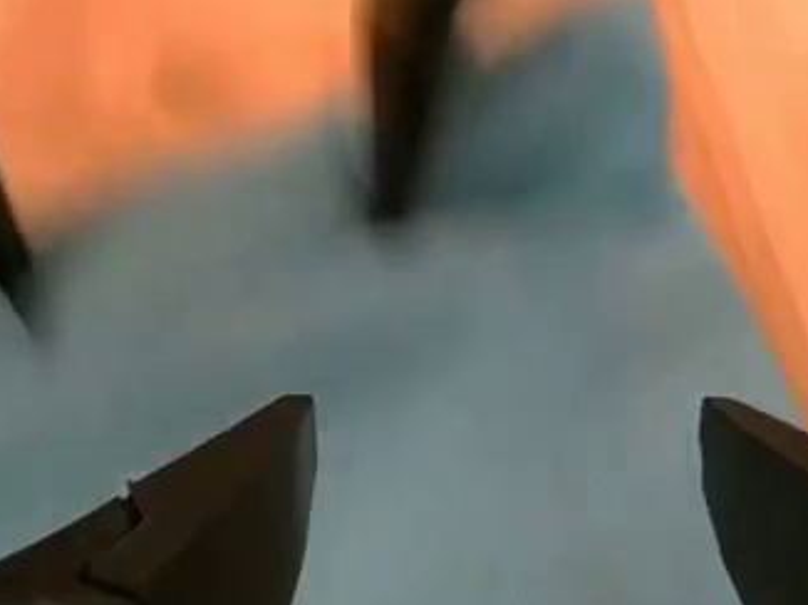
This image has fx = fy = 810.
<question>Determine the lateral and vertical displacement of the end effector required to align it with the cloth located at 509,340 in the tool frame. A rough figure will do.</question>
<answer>1 cm right, then 2 cm down</answer>
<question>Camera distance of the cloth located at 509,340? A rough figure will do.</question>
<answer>~19 cm</answer>
